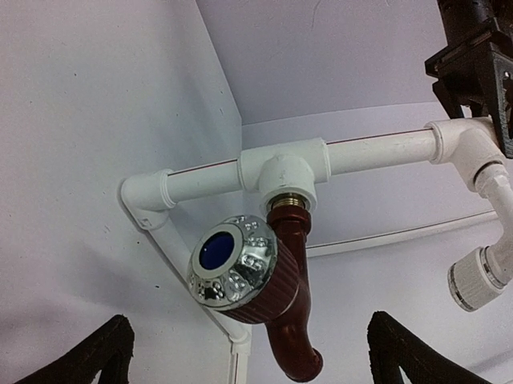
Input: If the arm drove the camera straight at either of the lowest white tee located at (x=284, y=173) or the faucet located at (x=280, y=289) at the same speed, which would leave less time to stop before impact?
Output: the faucet
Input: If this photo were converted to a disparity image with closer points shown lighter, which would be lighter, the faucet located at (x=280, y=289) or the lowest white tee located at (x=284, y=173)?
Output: the faucet
